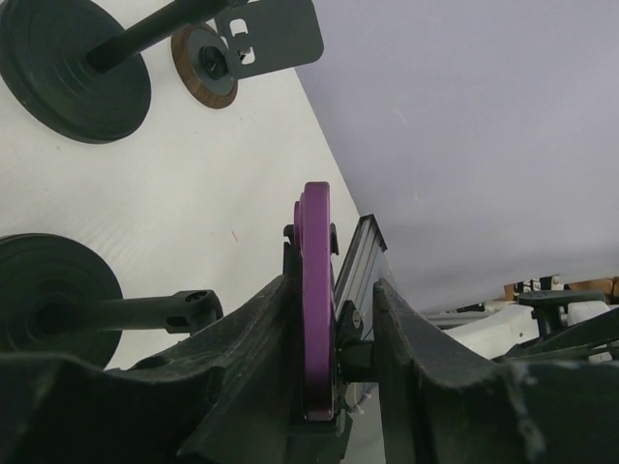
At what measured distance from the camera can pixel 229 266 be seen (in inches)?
18.11

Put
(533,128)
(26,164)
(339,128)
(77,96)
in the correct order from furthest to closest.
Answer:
(339,128) > (533,128) > (77,96) > (26,164)

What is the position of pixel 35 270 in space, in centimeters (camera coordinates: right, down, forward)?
(-17.3, 2.4, 28.2)

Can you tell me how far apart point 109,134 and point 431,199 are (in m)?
0.583

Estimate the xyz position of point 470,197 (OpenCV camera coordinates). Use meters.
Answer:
(0.299, -0.064, 0.752)

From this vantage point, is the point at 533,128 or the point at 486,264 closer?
the point at 533,128

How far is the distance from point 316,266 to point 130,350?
283 mm

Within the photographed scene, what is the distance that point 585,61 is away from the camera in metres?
0.555

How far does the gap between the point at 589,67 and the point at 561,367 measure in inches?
27.36

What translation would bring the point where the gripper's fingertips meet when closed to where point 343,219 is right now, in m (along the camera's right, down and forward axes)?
(0.053, -0.039, 0.585)

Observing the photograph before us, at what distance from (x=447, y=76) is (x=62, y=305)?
1.896ft

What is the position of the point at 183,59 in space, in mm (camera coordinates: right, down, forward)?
(-124, -172, 431)

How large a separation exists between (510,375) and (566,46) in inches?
26.57

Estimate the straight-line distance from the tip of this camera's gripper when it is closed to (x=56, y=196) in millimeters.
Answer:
253

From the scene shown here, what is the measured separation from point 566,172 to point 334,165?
0.399 m

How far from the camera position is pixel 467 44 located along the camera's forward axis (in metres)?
0.588

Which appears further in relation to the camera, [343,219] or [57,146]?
[343,219]

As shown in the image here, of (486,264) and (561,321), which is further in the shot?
(486,264)

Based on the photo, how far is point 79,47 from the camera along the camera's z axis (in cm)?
32.5

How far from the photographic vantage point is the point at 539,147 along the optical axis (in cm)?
65.5

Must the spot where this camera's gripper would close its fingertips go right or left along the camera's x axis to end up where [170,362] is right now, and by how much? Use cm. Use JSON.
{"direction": "left", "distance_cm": 3.4}

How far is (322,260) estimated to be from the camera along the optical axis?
0.386ft

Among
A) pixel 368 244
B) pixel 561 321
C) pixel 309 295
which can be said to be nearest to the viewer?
pixel 309 295

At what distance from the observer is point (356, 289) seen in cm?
73.8

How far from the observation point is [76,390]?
0.041 metres

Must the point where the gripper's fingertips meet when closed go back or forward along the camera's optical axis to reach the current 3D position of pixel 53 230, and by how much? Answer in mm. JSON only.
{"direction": "forward", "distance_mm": 159}

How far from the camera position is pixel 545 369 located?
31mm
